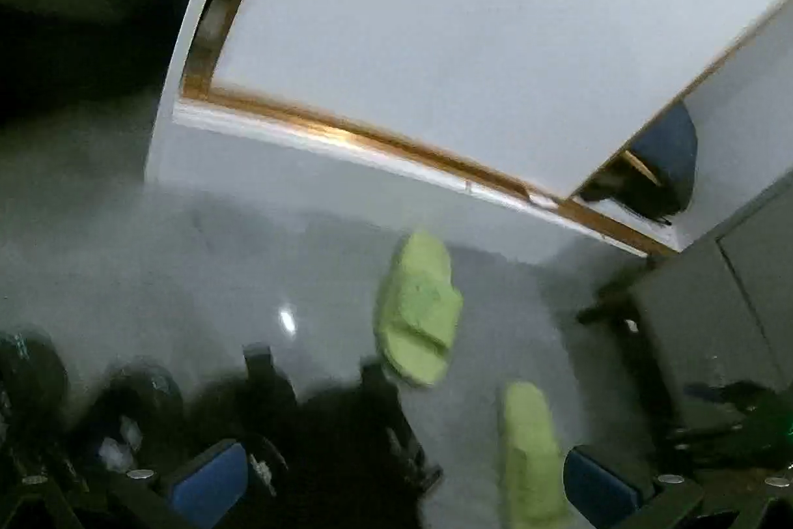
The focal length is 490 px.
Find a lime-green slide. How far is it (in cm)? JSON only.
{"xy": [420, 305], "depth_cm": 58.4}
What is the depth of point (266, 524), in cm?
33.8
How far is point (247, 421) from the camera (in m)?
0.362
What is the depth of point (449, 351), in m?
0.639
